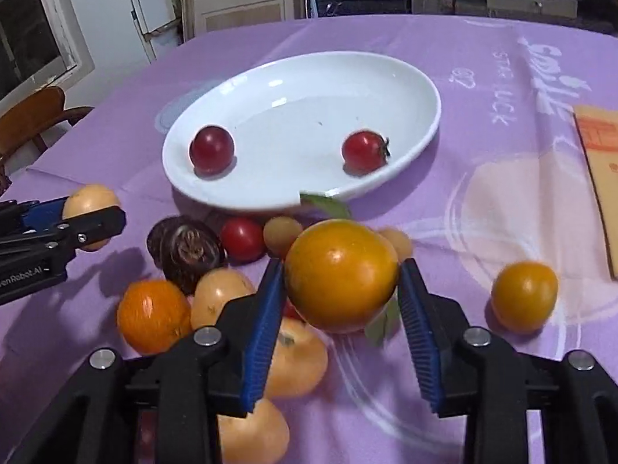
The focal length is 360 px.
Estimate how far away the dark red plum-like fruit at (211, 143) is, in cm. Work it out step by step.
Real size: about 4.5 cm
Endpoints: (211, 125), (211, 178)
Size in pixels = 178 - 125 = 53 px
Depth = focal length * real size / size in pixels = 360 * 4.5 / 53 = 30.6 cm
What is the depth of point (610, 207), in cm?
21.1
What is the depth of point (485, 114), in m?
0.330
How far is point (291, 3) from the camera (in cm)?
125.7
